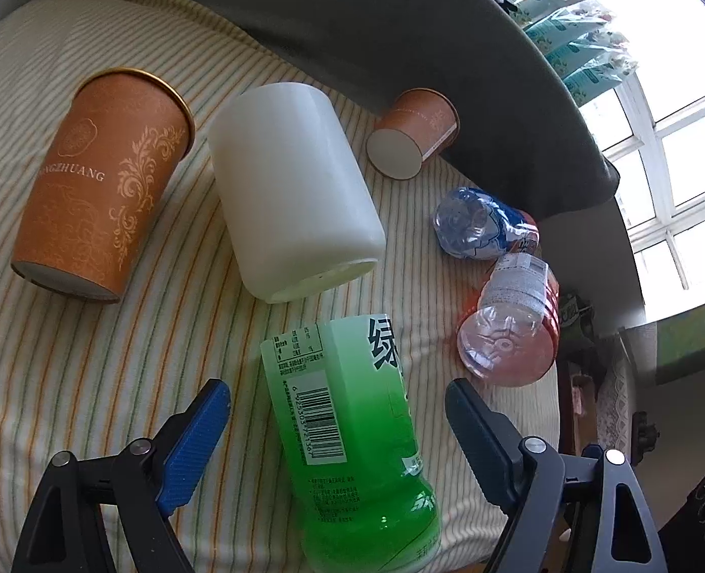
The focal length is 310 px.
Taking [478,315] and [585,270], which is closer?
[478,315]

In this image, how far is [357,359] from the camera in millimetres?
113

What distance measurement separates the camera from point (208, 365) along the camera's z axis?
13.0 cm

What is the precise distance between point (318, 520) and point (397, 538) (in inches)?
1.24

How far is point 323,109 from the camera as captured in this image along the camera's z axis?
133 mm

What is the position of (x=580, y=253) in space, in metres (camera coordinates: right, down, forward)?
(0.472, -0.072, 0.516)

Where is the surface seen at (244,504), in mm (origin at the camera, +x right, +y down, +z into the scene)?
(-50, 102, 113)

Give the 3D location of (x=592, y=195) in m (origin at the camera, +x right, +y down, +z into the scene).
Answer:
(0.391, -0.151, 0.378)

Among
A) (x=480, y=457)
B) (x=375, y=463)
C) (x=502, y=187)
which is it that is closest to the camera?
(x=480, y=457)

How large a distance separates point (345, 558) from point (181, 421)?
0.265 ft

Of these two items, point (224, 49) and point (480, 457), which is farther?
point (224, 49)

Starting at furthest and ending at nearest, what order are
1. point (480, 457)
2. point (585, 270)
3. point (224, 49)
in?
1. point (585, 270)
2. point (224, 49)
3. point (480, 457)

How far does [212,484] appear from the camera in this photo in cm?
10.9

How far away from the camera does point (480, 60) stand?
261mm

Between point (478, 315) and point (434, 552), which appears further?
point (478, 315)

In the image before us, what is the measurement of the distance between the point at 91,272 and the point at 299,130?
9.8 cm

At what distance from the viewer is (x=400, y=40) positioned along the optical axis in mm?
255

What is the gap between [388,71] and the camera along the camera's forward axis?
0.292m

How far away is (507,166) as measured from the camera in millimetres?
387

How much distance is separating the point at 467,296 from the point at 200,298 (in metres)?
0.228

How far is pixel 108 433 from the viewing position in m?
0.090

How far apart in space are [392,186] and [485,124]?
0.643ft

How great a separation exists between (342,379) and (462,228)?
0.626ft
